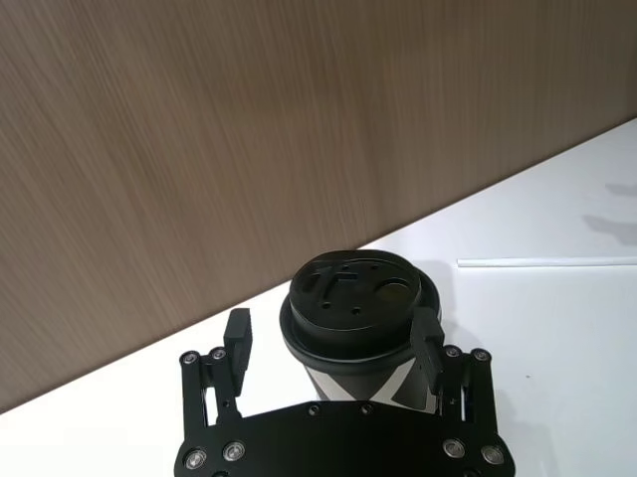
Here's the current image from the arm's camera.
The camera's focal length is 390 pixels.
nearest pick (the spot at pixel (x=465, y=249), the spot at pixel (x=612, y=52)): The spot at pixel (x=465, y=249).
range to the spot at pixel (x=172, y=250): 0.361m.
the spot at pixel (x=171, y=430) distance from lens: 0.296m.
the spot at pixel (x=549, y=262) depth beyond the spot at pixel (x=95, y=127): 0.049m.
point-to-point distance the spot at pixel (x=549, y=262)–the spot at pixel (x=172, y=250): 0.340m.
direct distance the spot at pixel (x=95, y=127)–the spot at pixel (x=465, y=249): 0.342m.
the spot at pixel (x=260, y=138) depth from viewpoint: 0.356m.
